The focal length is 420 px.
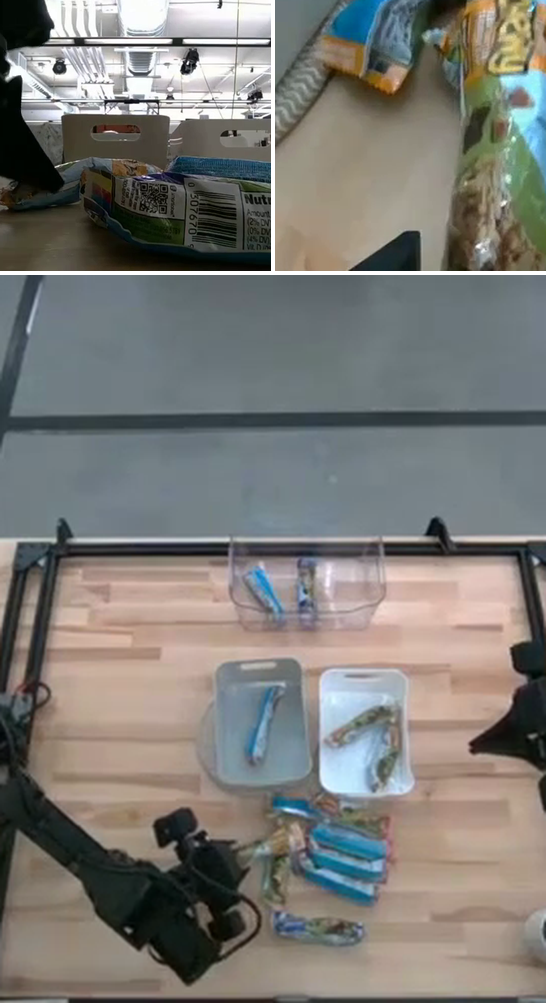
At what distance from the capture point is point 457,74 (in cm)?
13.8

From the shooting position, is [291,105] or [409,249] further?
[291,105]

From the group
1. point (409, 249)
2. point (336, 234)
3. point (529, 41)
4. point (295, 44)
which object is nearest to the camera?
point (409, 249)

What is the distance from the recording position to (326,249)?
13.3 cm

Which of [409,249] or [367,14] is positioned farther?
[367,14]

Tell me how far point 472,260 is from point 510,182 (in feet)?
0.07

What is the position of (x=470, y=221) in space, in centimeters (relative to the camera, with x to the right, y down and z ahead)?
(1.4, 2.1, 9.9)

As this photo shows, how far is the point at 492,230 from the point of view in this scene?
9.6cm

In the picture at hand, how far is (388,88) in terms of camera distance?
14.7 cm

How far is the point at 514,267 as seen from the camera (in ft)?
0.30

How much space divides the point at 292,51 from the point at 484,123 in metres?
0.08

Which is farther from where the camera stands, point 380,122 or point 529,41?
point 380,122

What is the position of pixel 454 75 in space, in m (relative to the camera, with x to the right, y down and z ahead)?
(0.015, -0.019, 0.139)

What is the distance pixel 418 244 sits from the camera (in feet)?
0.33

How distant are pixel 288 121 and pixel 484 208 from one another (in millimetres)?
88

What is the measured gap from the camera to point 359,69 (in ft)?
0.49

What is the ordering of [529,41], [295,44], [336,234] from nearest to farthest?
[529,41], [336,234], [295,44]

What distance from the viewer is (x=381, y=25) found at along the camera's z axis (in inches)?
5.80

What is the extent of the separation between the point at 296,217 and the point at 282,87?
49 millimetres

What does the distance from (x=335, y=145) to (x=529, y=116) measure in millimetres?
76

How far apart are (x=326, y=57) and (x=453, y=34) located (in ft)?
0.17

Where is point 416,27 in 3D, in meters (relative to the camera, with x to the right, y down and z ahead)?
(0.003, -0.037, 0.152)

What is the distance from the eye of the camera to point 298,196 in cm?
14.5
